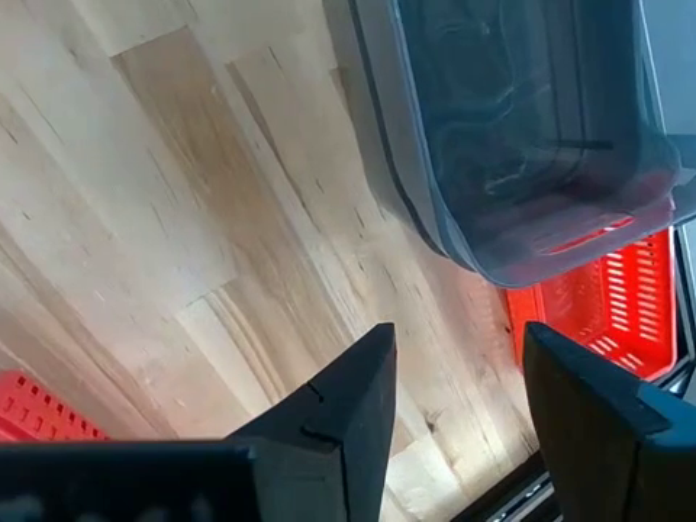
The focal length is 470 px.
Which gripper-frame move puts the fingers right at the grey baskets at column 528, row 132 in centimetres?
6.3 centimeters to the right, 2.7 centimeters up, 22.5 centimeters forward

